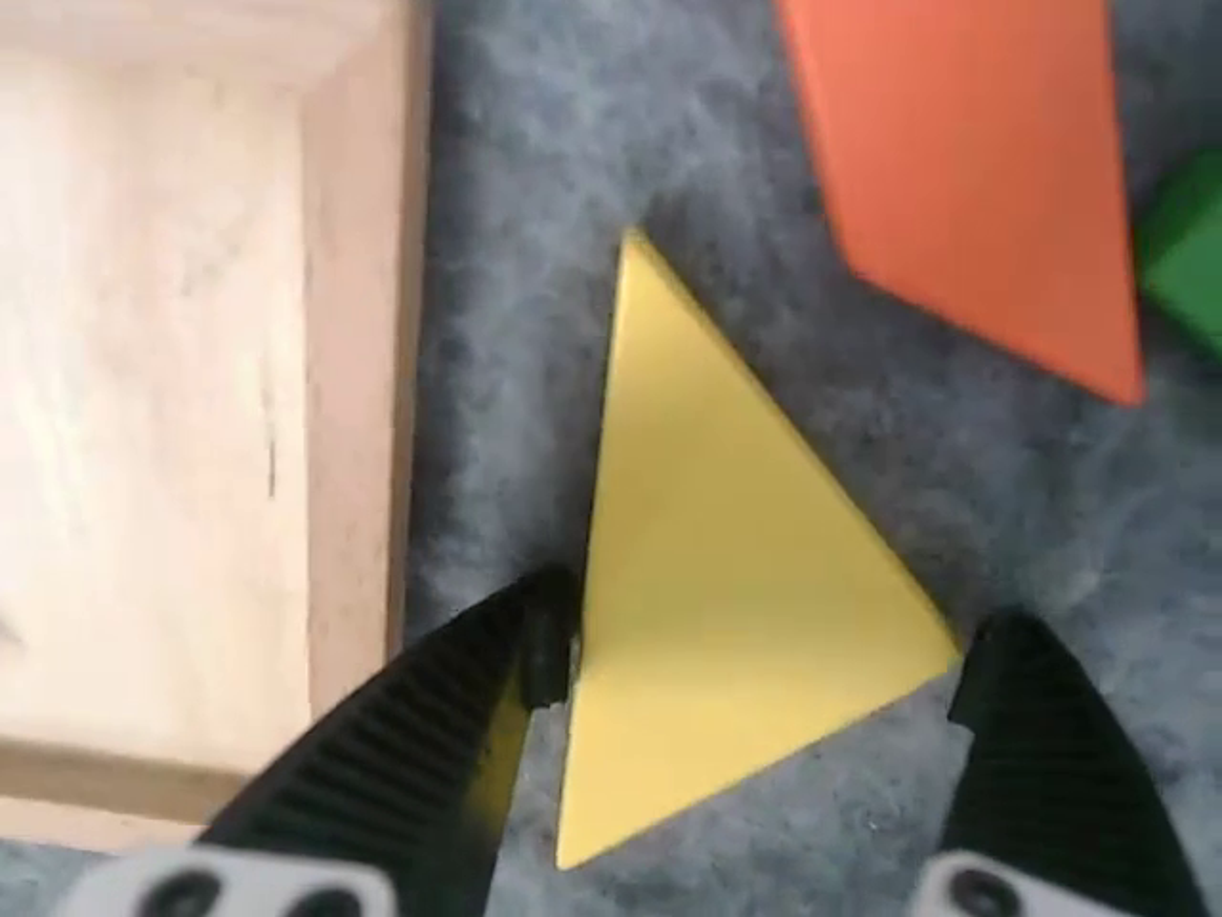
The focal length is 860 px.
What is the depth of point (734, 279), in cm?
9.6
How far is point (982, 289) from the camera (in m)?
0.086
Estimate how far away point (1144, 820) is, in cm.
8.1
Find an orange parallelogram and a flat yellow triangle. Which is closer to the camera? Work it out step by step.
Orange parallelogram: at (974, 172), depth ≈ 8.1 cm
Flat yellow triangle: at (736, 554), depth ≈ 10.9 cm
Comparison: 8.1 < 10.9
Answer: orange parallelogram
